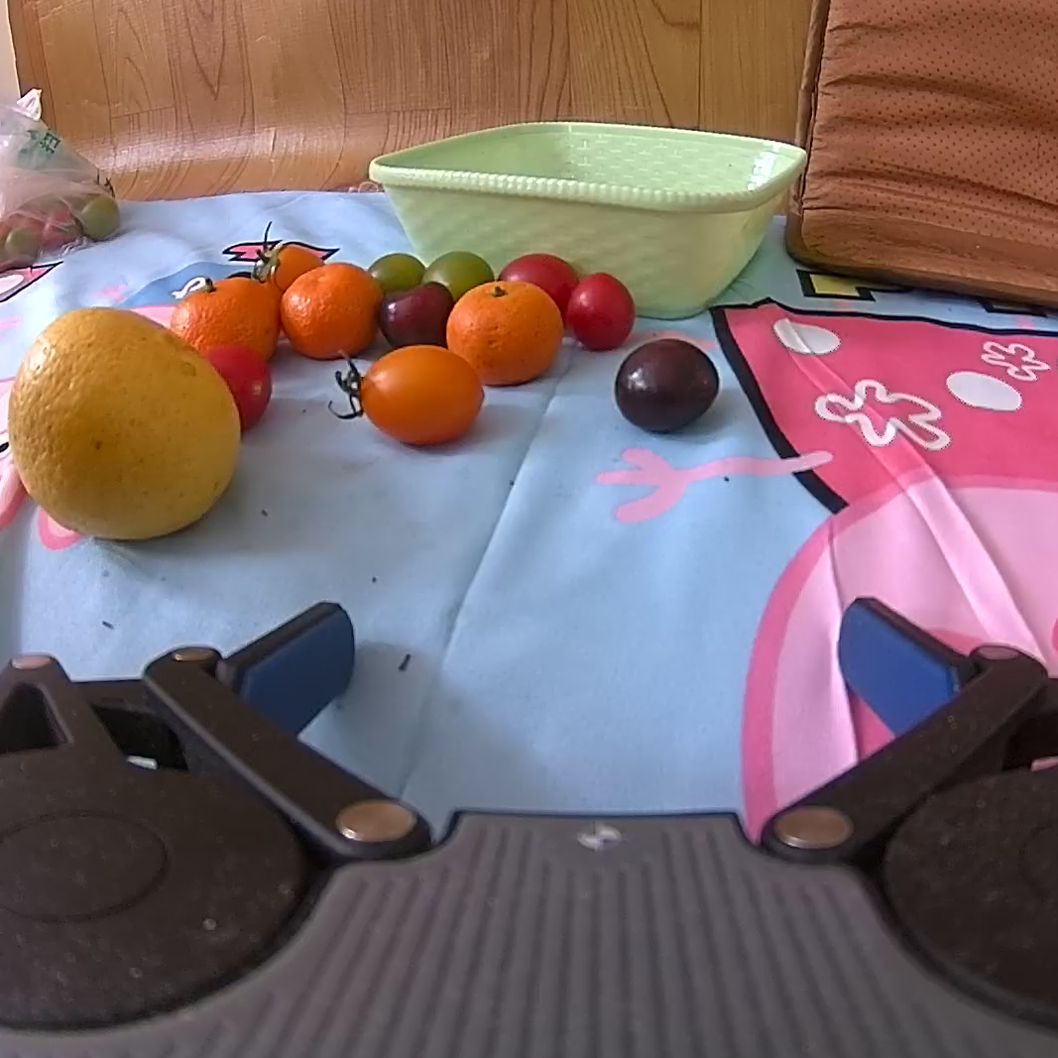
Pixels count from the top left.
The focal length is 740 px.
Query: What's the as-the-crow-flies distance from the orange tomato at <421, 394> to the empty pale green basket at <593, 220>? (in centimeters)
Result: 10.4 centimeters
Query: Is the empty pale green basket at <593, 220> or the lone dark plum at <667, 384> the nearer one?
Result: the lone dark plum
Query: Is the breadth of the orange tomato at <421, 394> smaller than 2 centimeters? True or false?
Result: false
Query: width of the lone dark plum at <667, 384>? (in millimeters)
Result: 30 millimeters
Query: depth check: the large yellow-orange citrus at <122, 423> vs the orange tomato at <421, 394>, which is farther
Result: the orange tomato
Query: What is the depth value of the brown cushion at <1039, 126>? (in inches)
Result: 15.6 inches
